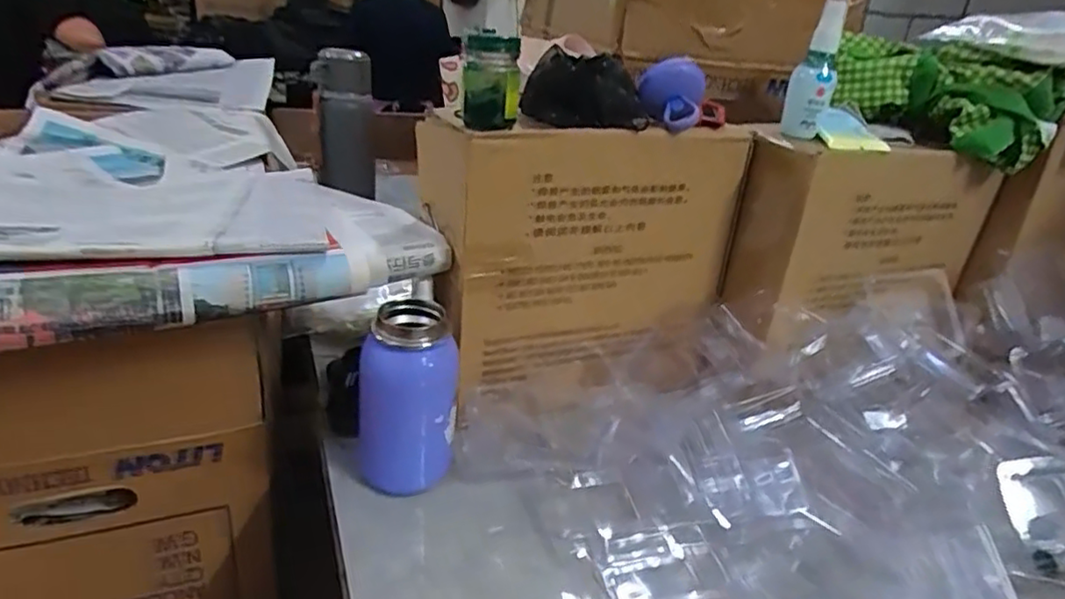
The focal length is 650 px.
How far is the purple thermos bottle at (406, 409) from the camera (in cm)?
50.3
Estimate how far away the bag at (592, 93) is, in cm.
54.2
